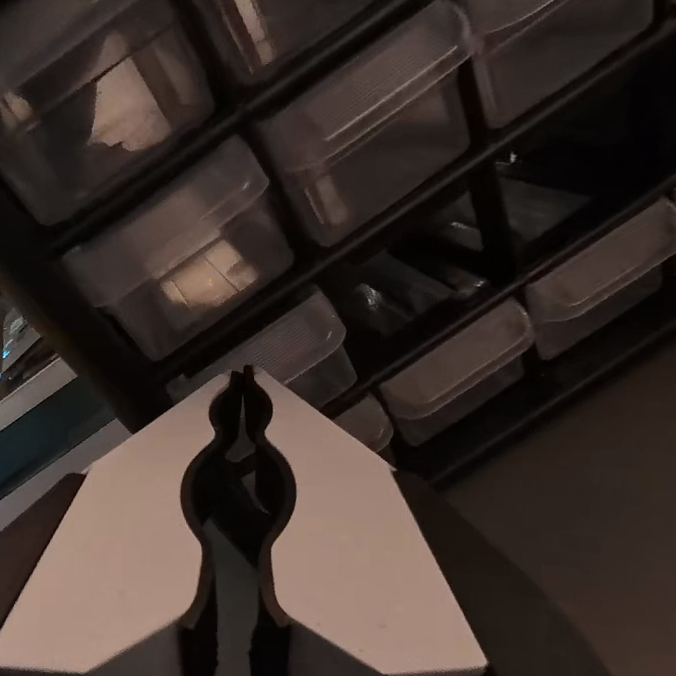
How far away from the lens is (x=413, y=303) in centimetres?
20.8

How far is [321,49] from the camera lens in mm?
143

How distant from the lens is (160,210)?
13.3 centimetres

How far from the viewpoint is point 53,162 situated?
0.122 meters

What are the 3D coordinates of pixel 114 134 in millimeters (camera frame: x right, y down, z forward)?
(-54, -47, 127)

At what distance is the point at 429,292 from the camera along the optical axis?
8.18 inches

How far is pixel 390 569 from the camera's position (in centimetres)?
7.5

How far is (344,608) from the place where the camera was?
0.068 metres

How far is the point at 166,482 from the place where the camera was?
87mm

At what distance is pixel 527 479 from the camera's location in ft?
0.690
